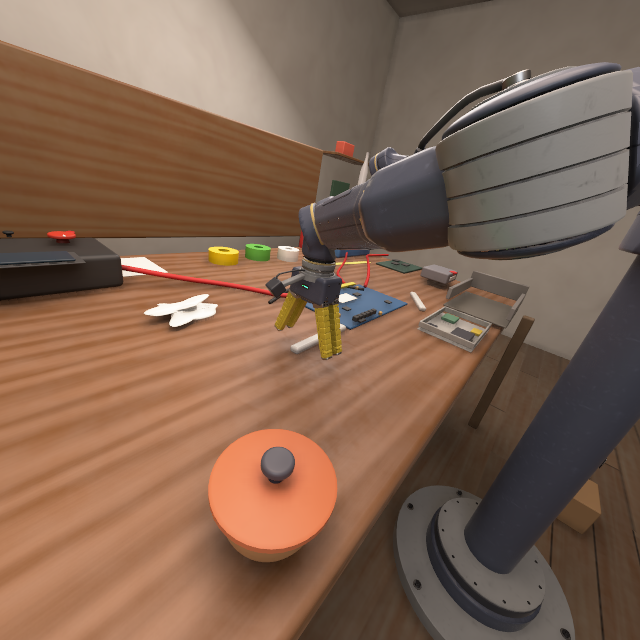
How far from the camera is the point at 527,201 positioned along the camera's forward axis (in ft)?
0.547

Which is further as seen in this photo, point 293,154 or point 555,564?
point 293,154

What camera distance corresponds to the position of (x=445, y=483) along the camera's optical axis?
127.1 centimetres

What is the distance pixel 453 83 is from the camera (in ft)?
9.351

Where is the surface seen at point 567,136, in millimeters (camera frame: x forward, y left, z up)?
(151, -129, 96)

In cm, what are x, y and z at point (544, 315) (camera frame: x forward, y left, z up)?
(279.9, -218.0, 4.4)

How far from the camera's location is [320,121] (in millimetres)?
2763

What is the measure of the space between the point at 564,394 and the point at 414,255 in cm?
301.4

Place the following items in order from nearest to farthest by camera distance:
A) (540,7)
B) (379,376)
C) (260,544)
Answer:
(260,544) < (379,376) < (540,7)

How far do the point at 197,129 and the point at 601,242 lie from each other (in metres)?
3.154

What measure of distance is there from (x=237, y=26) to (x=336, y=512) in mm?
2765

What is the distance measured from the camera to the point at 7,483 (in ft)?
0.998

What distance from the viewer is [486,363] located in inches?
94.07

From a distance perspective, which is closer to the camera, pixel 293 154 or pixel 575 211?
pixel 575 211

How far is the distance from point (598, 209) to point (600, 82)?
0.201 ft

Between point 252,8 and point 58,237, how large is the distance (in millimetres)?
2277

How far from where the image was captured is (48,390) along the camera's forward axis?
0.424 meters

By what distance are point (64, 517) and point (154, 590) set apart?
122mm

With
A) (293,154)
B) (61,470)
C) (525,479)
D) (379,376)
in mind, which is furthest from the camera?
(293,154)

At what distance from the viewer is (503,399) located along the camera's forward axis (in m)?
1.950

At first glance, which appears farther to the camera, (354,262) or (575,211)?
(354,262)

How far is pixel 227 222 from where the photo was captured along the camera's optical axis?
5.071ft

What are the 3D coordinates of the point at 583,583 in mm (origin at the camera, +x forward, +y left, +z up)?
(1001, -915, -915)
